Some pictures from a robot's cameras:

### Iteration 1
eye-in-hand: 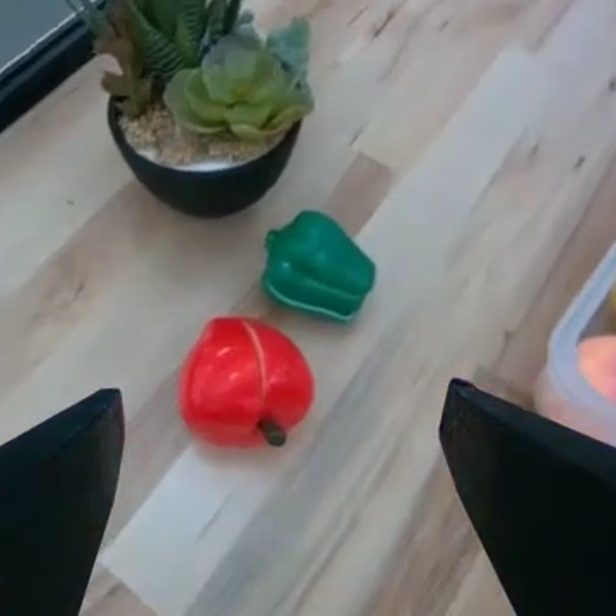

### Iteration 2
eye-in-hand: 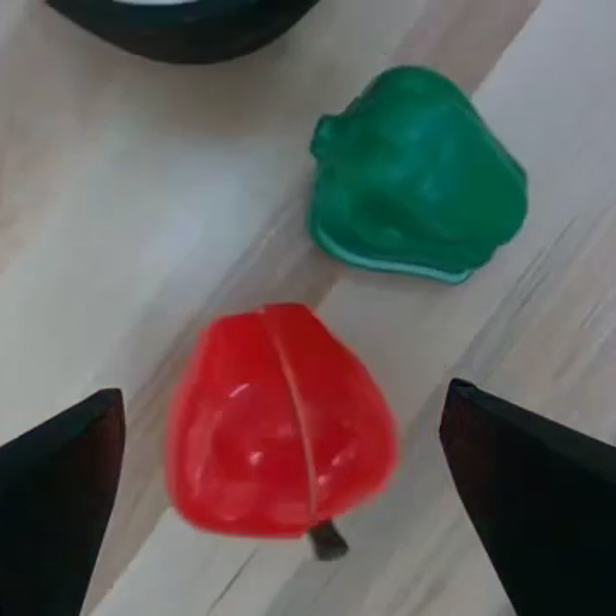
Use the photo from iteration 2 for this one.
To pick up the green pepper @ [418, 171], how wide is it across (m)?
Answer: Roughly 0.048 m.
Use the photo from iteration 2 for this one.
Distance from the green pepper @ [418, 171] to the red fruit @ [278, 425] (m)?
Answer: Roughly 0.066 m.
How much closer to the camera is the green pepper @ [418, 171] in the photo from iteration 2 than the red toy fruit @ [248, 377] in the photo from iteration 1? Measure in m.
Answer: 0.103 m.
